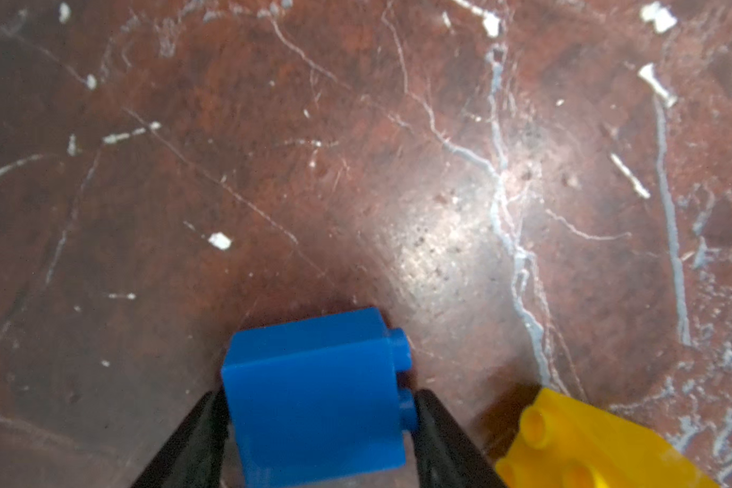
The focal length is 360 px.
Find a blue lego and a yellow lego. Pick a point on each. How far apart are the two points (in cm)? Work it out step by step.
Blue lego: at (322, 412), depth ≈ 8.3 cm
Yellow lego: at (588, 468), depth ≈ 7.7 cm
Offset across the image ≈ 5.8 cm
Depth offset = 8.3 − 7.7 = 0.6 cm
Total distance = √(offset across the image² + depth offset²) = √(5.8² + 0.6²) = 5.8 cm
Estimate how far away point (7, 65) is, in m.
0.082
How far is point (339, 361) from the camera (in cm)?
8.2
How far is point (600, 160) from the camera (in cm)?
9.1
